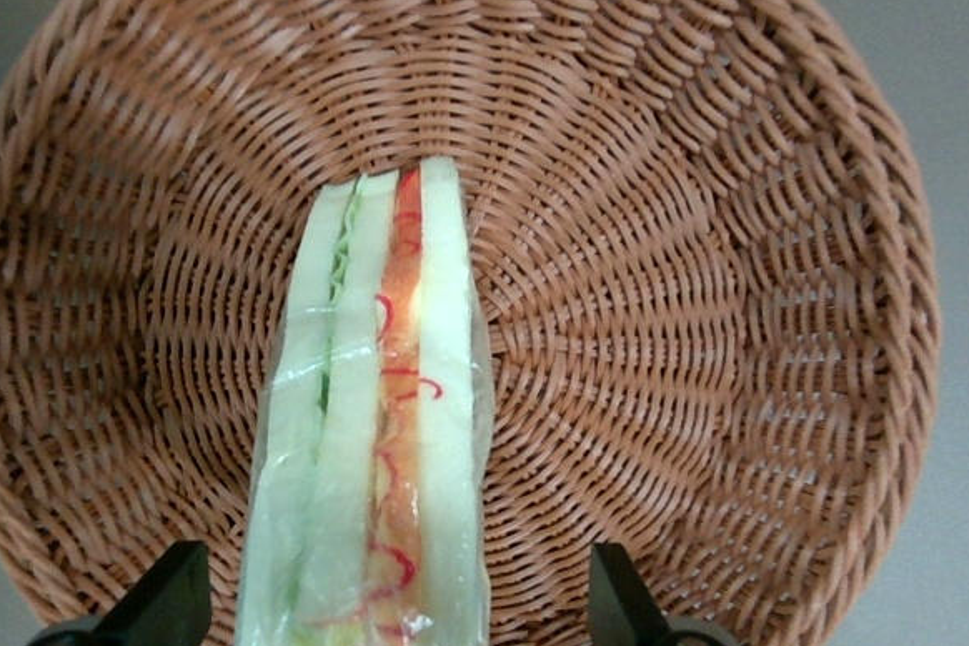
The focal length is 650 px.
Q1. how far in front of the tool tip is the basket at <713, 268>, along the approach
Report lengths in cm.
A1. 7.4 cm from the fingertips.

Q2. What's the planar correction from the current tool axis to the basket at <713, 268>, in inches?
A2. Go 4.1 in to the right and 2.7 in up.

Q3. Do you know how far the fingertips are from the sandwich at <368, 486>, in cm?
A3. Looks like 3.4 cm.

